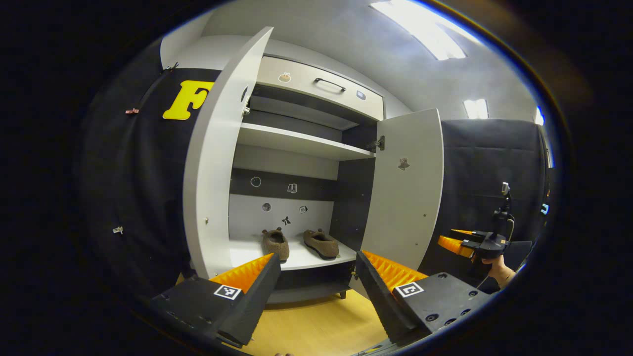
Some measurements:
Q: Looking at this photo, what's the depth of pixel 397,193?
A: Its depth is about 45.8 centimeters.
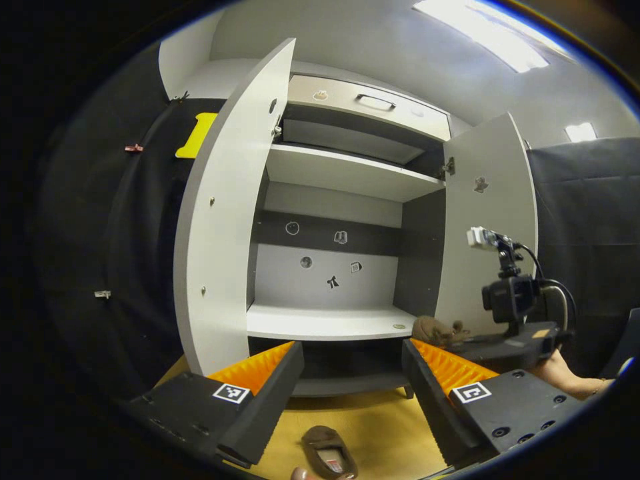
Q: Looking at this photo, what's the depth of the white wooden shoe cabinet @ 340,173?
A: Its depth is about 58.4 centimeters.
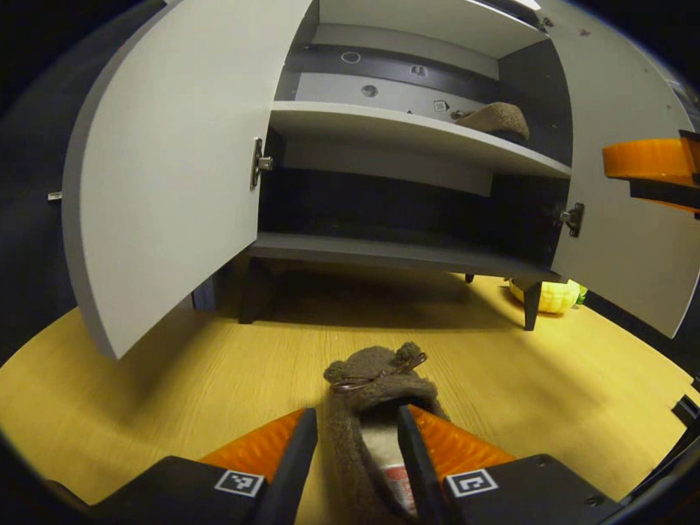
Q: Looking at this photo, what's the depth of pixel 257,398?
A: Its depth is about 23.3 centimeters.
